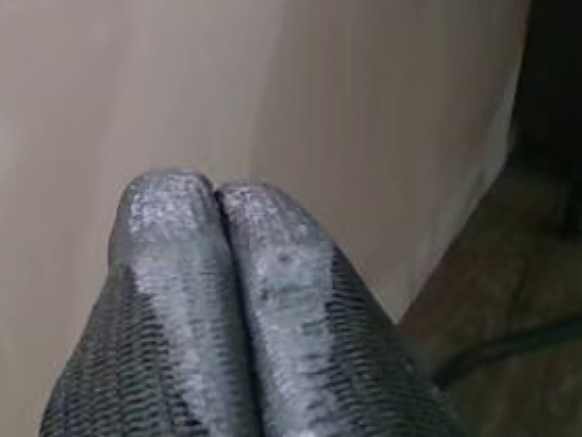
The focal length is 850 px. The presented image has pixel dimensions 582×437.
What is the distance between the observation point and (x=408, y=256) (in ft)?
3.392

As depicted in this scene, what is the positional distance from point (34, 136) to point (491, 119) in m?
0.844

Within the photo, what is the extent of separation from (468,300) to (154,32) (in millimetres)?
739

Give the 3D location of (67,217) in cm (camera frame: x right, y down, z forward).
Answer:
(-12.1, 0.0, 44.7)

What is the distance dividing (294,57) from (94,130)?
0.714 ft

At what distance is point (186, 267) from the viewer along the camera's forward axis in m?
0.072

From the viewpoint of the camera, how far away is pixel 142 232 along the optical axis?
79 millimetres

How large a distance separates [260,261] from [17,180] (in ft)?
1.160

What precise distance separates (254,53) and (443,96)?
16.66 inches

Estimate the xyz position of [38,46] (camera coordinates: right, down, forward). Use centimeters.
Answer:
(-11.9, -8.1, 38.2)

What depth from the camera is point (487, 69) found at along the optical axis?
3.439ft

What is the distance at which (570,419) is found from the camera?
993mm

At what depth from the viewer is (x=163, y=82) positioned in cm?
48.3

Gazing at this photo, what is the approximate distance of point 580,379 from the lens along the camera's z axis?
102.6cm

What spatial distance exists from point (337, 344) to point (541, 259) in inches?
44.61

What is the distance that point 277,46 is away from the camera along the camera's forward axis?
0.591 m

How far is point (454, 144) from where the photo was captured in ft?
3.399

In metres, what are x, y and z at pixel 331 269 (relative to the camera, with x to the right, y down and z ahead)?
(0.003, 0.004, 0.075)
